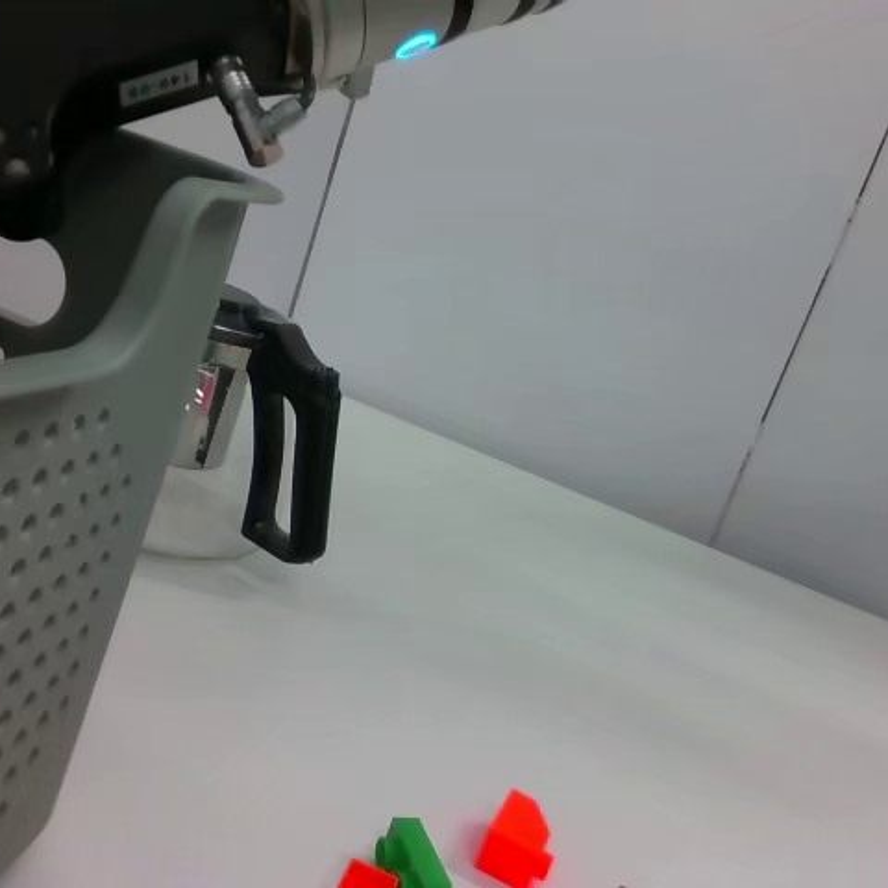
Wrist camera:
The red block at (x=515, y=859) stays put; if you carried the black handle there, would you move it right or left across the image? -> Right
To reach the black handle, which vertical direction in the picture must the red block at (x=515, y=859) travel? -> Up
